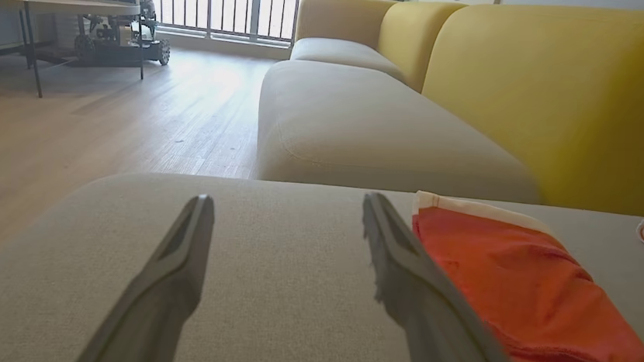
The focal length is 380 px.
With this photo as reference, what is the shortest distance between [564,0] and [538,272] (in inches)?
56.30

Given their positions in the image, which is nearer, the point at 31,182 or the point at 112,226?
the point at 112,226

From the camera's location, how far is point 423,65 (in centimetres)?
179.7

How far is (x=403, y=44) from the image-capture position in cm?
205.3

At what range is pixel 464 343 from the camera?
0.067 m

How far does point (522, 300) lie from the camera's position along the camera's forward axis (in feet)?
1.023

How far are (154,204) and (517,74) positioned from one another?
96.1 centimetres

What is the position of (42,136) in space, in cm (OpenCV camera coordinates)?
(-113.3, -17.4, 141.6)

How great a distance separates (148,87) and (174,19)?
191.1cm

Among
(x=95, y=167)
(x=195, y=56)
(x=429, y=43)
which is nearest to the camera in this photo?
(x=95, y=167)

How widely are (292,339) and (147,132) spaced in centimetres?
154.9

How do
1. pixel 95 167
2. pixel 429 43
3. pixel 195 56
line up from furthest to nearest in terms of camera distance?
1. pixel 195 56
2. pixel 429 43
3. pixel 95 167

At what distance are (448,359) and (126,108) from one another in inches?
81.83

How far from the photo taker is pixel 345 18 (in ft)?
8.938

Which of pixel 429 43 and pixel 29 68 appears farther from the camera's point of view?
pixel 29 68

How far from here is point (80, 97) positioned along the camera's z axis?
1881mm

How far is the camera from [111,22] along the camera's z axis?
2.596m

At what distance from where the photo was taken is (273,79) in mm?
1328

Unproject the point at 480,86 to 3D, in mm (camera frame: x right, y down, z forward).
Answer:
(486, -294, 1199)

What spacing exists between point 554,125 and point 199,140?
1284 mm

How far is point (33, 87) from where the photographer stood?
190.4 centimetres

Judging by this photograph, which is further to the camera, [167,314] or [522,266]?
[522,266]

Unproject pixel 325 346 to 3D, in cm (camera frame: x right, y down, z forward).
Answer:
(0.2, 12.0, 29.0)
